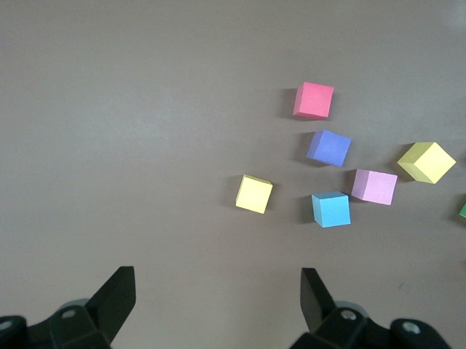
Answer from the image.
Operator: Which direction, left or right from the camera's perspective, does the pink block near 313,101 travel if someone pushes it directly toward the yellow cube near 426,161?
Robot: right
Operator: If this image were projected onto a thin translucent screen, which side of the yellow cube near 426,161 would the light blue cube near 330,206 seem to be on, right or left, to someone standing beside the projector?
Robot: left
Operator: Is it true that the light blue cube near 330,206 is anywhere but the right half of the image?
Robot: no
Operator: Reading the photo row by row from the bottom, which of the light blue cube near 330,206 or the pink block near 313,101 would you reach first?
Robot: the light blue cube
